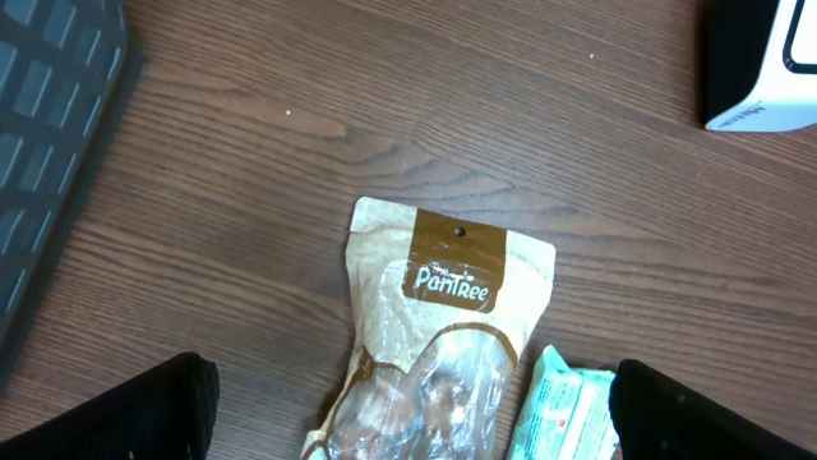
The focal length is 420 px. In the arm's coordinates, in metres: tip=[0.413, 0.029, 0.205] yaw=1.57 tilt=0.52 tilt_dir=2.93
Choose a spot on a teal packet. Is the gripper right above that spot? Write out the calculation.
Teal packet: pixel (566, 432)
Where the gripper would land: (375, 295)
Error right in the picture: about 0.135 m
Error up in the picture: about -0.097 m
Picture right, in the arm's axes = (cos(yaw), sin(yaw)) = (cos(1.57), sin(1.57)) = (0.001, 1.000)
Picture up, in the arm's axes = (-sin(yaw), cos(yaw)) = (-1.000, 0.001)
Move = error right * picture right + error up * picture up = 0.135 * (0.001, 1.000) + (-0.097) * (-1.000, 0.001) = (0.097, 0.135) m
Goal = tip + move = (0.413, 0.029) + (0.097, 0.135) = (0.510, 0.164) m
Distance to move = sqrt(0.097^2 + 0.135^2) = 0.166 m
Lined up (within 0.02 m)? 0.166 >= 0.02, so no
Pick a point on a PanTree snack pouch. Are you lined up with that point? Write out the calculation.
PanTree snack pouch: pixel (452, 275)
Where the gripper would land: (375, 295)
Error right in the picture: about 0.053 m
Error up in the picture: about 0.013 m
Picture right, in the arm's axes = (cos(yaw), sin(yaw)) = (cos(1.57), sin(1.57)) = (0.001, 1.000)
Picture up, in the arm's axes = (-sin(yaw), cos(yaw)) = (-1.000, 0.001)
Move = error right * picture right + error up * picture up = 0.053 * (0.001, 1.000) + 0.013 * (-1.000, 0.001) = (-0.013, 0.053) m
Goal = tip + move = (0.413, 0.029) + (-0.013, 0.053) = (0.400, 0.082) m
Distance to move = sqrt((-0.013)^2 + 0.053^2) = 0.055 m
Lined up (within 0.02 m)? 0.055 >= 0.02, so no
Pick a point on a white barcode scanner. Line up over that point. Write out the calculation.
White barcode scanner: pixel (761, 42)
Where the gripper would land: (375, 295)
Error right in the picture: about 0.253 m
Error up in the picture: about 0.169 m
Picture right, in the arm's axes = (cos(yaw), sin(yaw)) = (cos(1.57), sin(1.57)) = (0.001, 1.000)
Picture up, in the arm's axes = (-sin(yaw), cos(yaw)) = (-1.000, 0.001)
Move = error right * picture right + error up * picture up = 0.253 * (0.001, 1.000) + 0.169 * (-1.000, 0.001) = (-0.169, 0.253) m
Goal = tip + move = (0.413, 0.029) + (-0.169, 0.253) = (0.244, 0.282) m
Distance to move = sqrt((-0.169)^2 + 0.253^2) = 0.304 m
Already lined up (within 0.02 m)? 0.304 >= 0.02, so no
